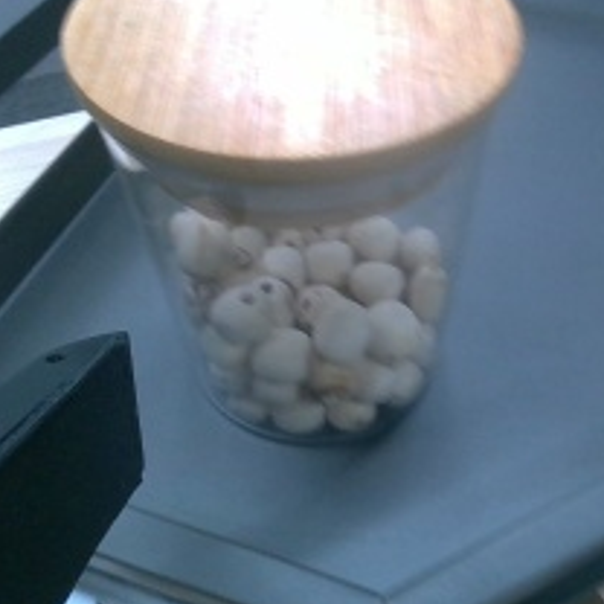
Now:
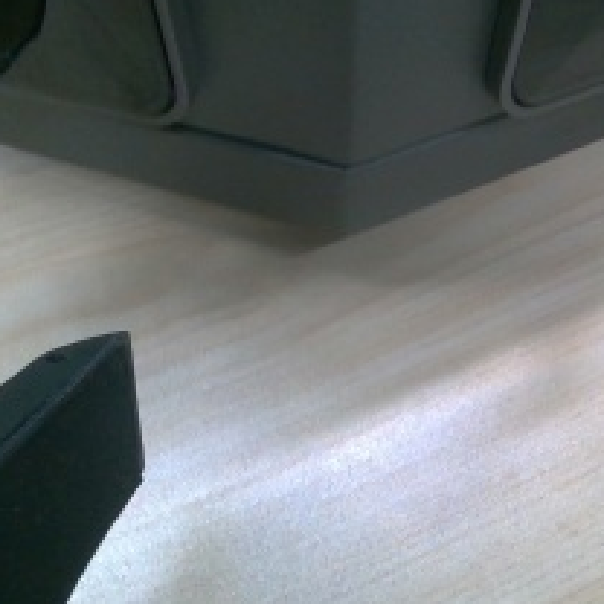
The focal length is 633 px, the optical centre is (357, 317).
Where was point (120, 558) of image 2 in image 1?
out of view
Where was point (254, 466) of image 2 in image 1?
out of view
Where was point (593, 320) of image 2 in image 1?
out of view
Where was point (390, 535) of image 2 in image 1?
out of view
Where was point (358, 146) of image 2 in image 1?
out of view
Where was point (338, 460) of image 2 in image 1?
out of view
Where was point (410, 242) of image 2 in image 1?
out of view
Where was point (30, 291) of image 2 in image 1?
out of view
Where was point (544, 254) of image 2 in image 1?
out of view
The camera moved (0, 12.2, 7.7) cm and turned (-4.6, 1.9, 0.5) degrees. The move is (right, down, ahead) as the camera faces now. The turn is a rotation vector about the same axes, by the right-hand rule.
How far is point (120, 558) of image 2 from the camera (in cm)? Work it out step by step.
Same point in image 1: out of view, so can't triangulate
Depth ≈ 10.3 cm
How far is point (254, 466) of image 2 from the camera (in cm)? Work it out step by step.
Same point in image 1: out of view, so can't triangulate
Depth ≈ 11.2 cm
